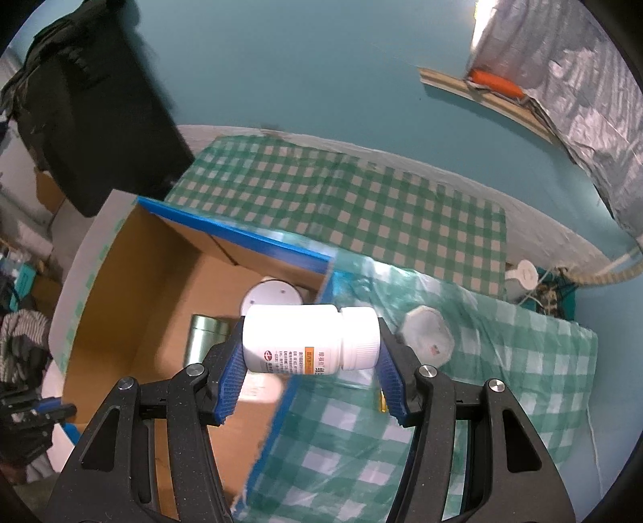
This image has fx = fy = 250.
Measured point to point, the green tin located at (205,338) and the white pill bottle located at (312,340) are 18 centimetres apart.
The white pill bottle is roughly 3 centimetres across.
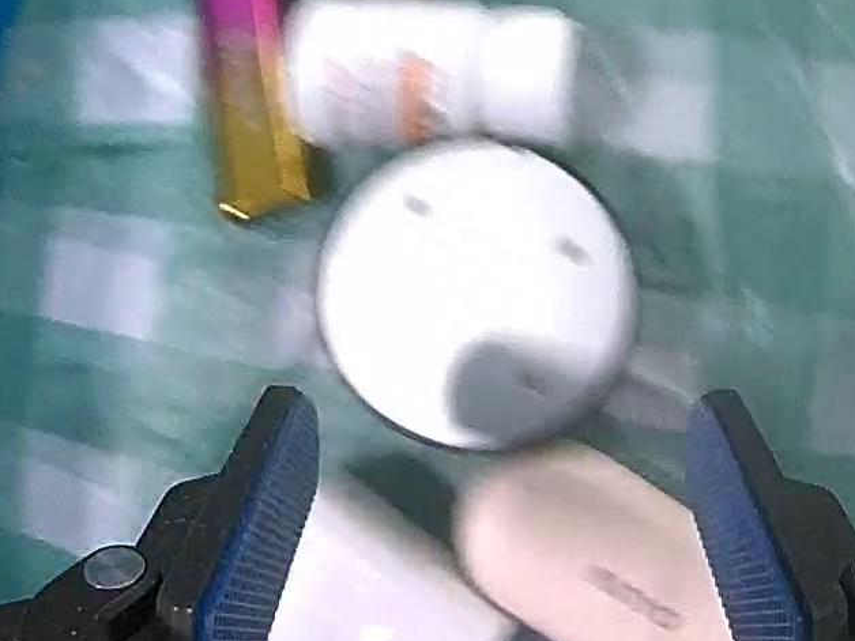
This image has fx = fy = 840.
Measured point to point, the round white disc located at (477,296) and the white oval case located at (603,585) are 6 centimetres apart.
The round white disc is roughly 6 centimetres across.
